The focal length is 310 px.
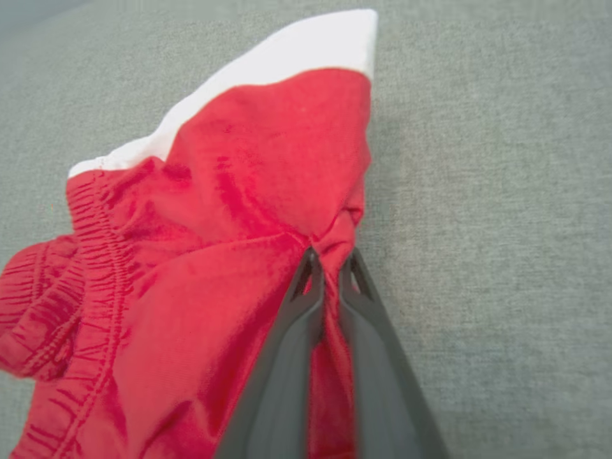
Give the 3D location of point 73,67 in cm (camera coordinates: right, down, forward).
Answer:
(-17.3, -12.1, 23.2)

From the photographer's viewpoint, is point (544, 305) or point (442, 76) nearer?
point (544, 305)

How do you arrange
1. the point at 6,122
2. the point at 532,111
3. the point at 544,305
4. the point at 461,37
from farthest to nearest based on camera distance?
the point at 6,122 → the point at 461,37 → the point at 532,111 → the point at 544,305

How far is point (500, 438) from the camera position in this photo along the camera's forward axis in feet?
0.343

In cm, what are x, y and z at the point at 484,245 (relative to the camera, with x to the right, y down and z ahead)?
(7.1, 0.6, 12.2)

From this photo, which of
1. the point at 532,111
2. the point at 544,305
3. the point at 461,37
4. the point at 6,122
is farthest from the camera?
the point at 6,122

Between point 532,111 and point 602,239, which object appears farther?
point 532,111

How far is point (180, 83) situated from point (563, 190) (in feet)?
0.680

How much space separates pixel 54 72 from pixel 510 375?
0.341m

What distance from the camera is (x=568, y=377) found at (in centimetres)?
10.4

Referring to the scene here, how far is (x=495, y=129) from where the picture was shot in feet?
0.442

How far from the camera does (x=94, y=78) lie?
0.716 feet

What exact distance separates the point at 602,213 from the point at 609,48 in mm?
86

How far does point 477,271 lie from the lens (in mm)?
120

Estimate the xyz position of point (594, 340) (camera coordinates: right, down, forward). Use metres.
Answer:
(0.102, 0.039, 0.105)

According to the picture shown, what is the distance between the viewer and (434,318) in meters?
0.119

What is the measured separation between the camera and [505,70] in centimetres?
14.3

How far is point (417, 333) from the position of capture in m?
0.120

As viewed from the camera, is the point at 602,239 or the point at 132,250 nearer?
the point at 602,239

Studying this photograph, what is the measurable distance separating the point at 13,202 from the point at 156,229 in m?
0.121

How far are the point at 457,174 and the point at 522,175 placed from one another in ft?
0.084

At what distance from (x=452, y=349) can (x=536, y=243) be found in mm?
52

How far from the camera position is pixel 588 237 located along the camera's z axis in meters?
0.114
